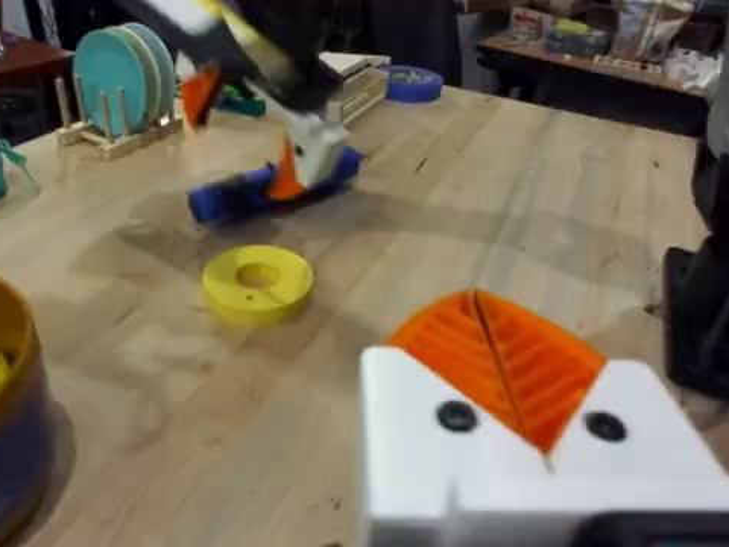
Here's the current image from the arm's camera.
Of point (8,315) and point (287,224), the camera is closer to point (8,315).
The difference in camera distance, point (53,455) minus point (41,418), is 4 cm.
From the viewpoint of this photo, point (176,395) is 36 cm away.
The camera's distance to point (34,75) is greater than its distance to point (146,295) by 79 cm.
The actual distance between point (41,418) and point (146,295) is close to 18 cm.
Point (53,455) lies at a distance from point (176,395) of about 8 cm.
